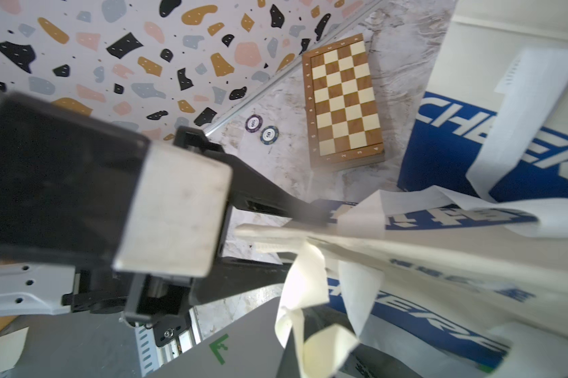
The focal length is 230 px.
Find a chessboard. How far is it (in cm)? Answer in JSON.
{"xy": [343, 102], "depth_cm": 39.4}
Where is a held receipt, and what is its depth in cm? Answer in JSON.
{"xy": [318, 353], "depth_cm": 7.2}
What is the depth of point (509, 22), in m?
0.13
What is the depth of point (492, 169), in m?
0.18
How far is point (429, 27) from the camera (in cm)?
42.1
